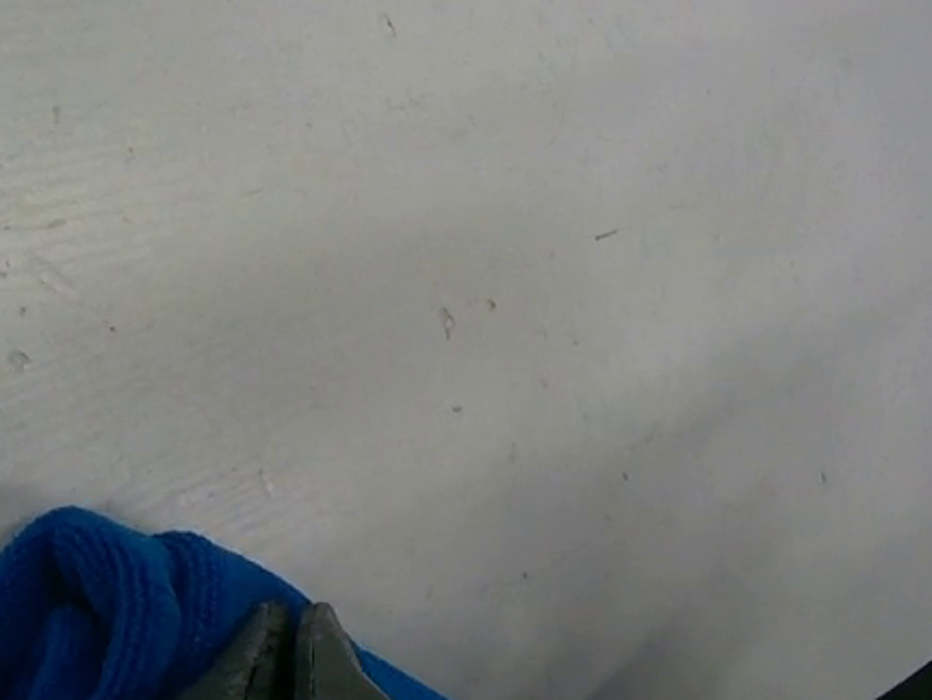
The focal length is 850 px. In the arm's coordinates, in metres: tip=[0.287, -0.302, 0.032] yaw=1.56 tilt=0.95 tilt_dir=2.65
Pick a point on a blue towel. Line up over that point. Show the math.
Blue towel: pixel (94, 618)
Going straight down, the gripper lands at: (233, 593)
Gap right in the picture ≈ -0.032 m
Gap up in the picture ≈ 0.001 m
Picture right, in the arm's axes = (cos(yaw), sin(yaw)) = (cos(1.56), sin(1.56)) = (0.011, 1.000)
Picture up, in the arm's axes = (-sin(yaw), cos(yaw)) = (-1.000, 0.011)
Move = gap right × picture right + gap up × picture up = -0.032 × (0.011, 1.000) + 0.001 × (-1.000, 0.011) = (-0.001, -0.032) m
Target = tip + move = (0.287, -0.302) + (-0.001, -0.032) = (0.286, -0.334) m
Length of the move = √((-0.001)² + (-0.032)²) = 0.032 m
Lined up before moving (within 0.02 m)? 0.032 ≥ 0.02, so no
